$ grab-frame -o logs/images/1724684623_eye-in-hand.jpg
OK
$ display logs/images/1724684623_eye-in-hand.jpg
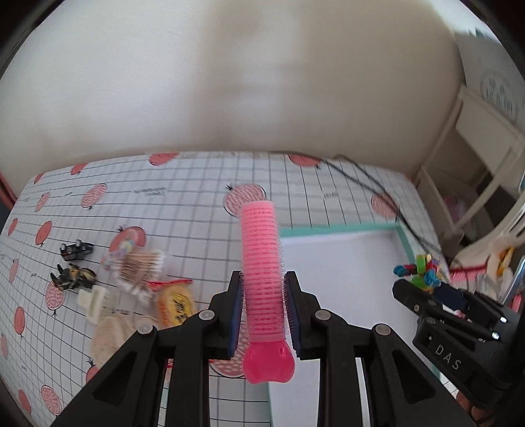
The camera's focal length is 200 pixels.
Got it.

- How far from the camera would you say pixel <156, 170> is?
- 33.6 cm
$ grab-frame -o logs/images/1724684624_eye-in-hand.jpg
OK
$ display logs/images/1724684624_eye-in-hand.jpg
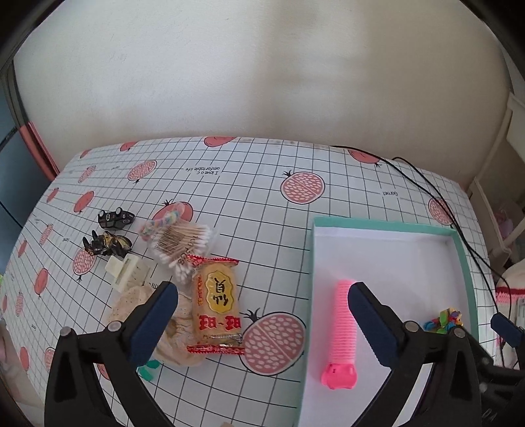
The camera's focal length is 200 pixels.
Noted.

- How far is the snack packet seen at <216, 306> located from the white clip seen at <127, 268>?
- 13.2 cm
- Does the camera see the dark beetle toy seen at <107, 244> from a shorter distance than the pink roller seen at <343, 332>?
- no
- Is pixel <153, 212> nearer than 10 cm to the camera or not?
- no
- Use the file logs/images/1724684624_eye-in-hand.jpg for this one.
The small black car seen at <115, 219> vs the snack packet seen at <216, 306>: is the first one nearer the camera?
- no
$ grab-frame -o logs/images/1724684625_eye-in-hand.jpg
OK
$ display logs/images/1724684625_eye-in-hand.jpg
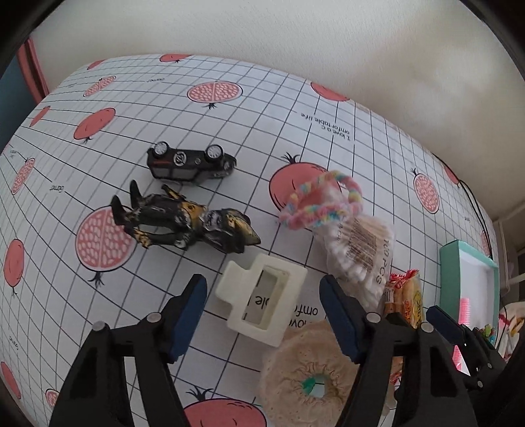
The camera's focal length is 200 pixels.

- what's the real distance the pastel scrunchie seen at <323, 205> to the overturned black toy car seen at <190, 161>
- 9.8 cm
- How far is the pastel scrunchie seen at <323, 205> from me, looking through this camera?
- 12.2 cm
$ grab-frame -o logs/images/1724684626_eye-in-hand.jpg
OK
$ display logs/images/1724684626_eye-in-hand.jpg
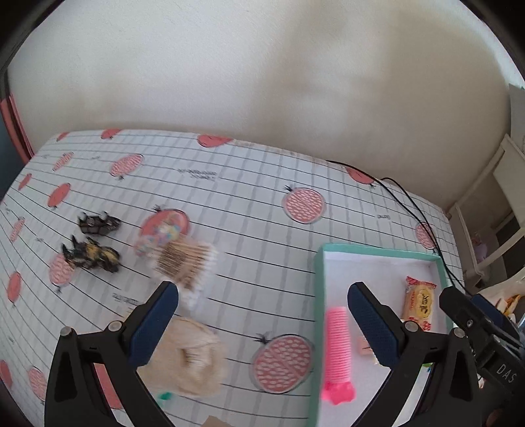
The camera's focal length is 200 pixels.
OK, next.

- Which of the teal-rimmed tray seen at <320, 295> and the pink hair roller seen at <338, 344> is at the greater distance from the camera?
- the teal-rimmed tray
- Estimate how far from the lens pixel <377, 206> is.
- 31.3 cm
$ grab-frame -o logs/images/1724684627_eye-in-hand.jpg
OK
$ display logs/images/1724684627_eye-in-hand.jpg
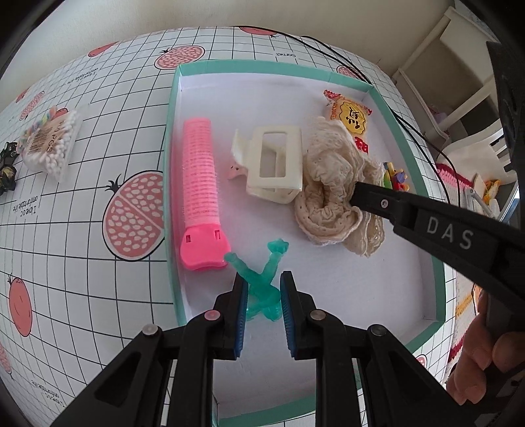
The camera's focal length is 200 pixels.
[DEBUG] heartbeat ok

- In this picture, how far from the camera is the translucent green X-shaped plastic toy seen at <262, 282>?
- 12.0 cm
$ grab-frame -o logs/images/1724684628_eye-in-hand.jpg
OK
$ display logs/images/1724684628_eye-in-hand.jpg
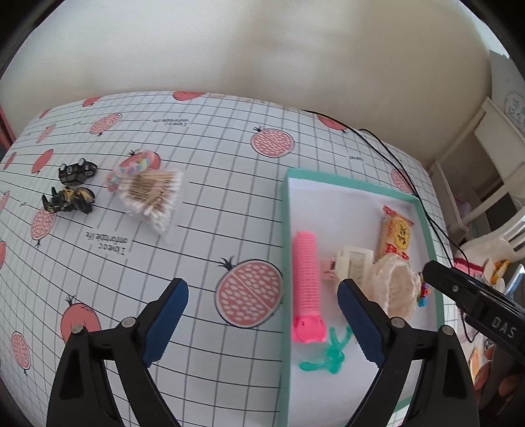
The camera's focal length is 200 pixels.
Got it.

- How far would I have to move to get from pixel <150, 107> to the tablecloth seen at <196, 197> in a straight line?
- 24.3 cm
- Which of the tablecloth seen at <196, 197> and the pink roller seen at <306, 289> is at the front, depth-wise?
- the pink roller
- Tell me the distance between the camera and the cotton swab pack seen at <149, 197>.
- 17.9 cm
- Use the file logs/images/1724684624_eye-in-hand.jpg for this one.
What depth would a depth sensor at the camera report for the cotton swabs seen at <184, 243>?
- 21.4 cm
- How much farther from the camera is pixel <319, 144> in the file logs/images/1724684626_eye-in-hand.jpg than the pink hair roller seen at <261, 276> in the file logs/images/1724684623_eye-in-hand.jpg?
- 28.9 cm
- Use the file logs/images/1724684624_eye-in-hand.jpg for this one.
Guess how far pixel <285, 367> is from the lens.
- 15.9 cm
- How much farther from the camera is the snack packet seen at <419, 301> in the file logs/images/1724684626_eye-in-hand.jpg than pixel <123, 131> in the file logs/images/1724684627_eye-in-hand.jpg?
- 4.9 cm
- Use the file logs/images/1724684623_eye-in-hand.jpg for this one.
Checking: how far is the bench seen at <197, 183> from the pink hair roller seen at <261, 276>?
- 25.0 cm
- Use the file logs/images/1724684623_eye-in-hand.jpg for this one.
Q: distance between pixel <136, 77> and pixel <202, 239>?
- 38.8 cm
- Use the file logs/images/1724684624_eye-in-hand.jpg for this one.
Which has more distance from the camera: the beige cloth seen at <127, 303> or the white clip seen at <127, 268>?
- the white clip
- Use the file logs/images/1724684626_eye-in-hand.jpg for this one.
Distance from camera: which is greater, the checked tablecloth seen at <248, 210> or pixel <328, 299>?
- the checked tablecloth seen at <248, 210>
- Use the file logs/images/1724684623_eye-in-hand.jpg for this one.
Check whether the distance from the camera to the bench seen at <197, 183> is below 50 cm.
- yes
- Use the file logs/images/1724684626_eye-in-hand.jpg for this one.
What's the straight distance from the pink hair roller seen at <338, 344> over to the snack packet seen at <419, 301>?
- 13.5 cm
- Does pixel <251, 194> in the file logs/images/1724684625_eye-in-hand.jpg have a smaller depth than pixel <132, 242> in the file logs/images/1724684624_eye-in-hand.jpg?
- yes
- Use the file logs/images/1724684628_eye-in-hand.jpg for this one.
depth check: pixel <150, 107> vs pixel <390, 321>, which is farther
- pixel <150, 107>
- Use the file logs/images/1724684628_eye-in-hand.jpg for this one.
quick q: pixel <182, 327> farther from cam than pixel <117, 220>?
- no
